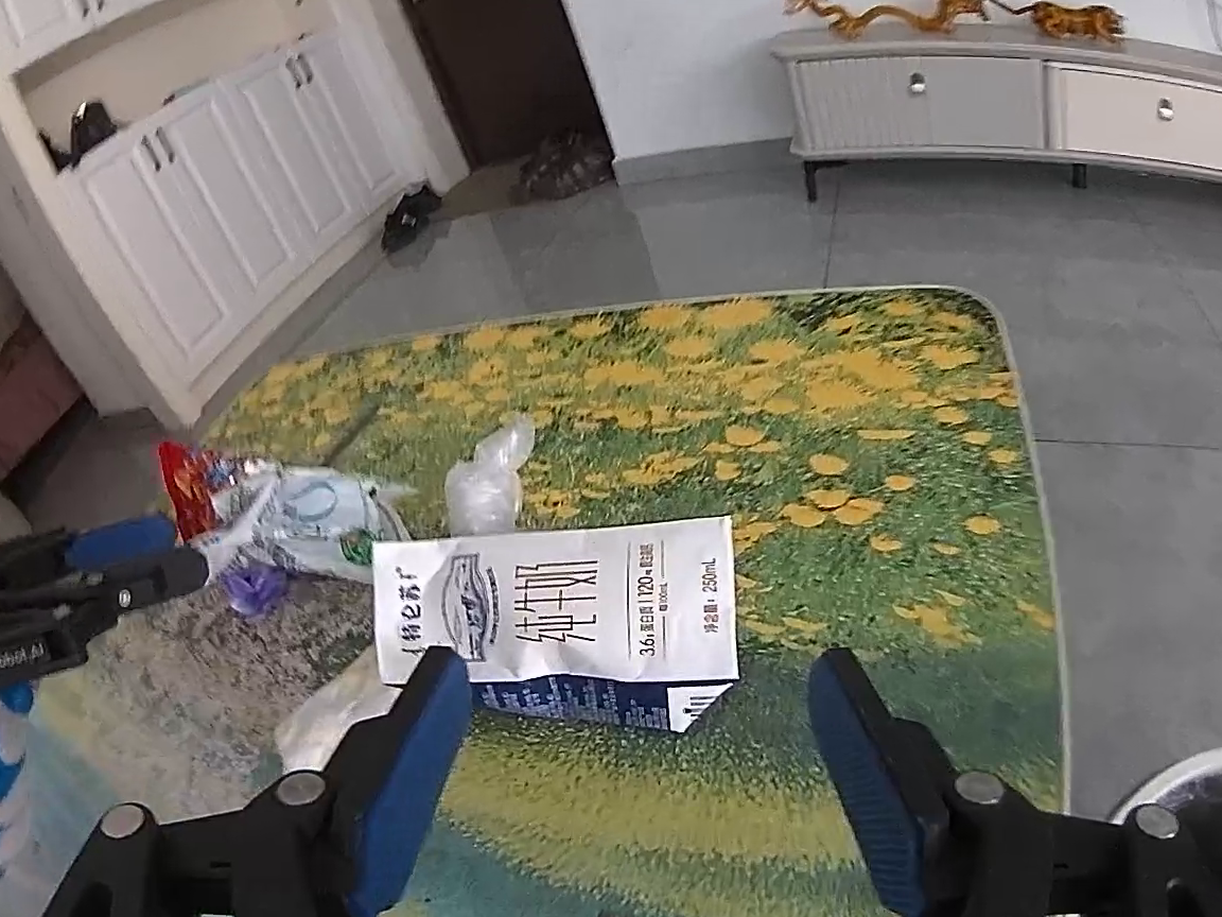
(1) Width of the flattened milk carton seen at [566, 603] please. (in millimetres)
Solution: 65 millimetres
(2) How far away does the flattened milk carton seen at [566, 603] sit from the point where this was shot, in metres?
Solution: 0.211 metres
